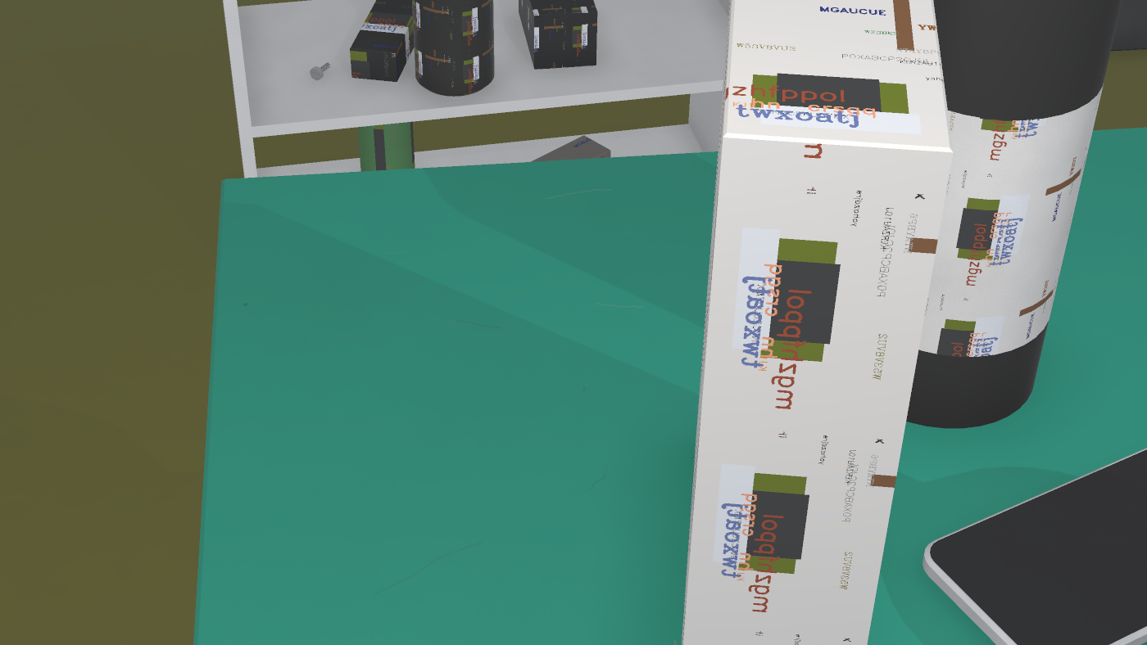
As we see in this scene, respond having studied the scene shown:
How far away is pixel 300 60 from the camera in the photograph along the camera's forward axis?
76.11 inches

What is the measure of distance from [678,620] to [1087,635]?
152 mm

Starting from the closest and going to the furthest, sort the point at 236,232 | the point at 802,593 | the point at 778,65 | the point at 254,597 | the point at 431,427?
1. the point at 778,65
2. the point at 802,593
3. the point at 254,597
4. the point at 431,427
5. the point at 236,232

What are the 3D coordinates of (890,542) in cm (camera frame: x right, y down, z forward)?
(12.7, 8.8, 69.7)

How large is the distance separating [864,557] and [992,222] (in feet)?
0.781

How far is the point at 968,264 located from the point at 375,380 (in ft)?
0.859

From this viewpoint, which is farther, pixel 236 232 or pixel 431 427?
pixel 236 232

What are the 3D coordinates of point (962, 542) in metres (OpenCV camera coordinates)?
(0.153, 0.087, 0.686)

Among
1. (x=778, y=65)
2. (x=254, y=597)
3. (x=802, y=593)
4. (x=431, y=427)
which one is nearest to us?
(x=778, y=65)

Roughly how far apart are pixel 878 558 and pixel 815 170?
131 mm

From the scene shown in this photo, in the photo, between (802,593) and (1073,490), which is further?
(1073,490)

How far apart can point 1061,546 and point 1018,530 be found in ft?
0.057

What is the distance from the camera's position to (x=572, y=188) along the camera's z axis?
89.6cm

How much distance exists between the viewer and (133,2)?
2539mm

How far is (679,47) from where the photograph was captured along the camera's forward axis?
1.969m

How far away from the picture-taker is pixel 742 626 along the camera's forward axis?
20.14 inches

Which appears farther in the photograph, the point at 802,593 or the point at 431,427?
the point at 431,427

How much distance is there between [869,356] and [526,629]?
25.6cm

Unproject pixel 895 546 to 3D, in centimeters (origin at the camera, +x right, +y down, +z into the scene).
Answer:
(12.9, 9.0, 69.6)

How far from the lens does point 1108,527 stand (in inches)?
27.32

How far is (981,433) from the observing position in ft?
2.461

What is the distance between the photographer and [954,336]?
721mm

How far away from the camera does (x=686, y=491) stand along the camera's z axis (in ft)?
2.358
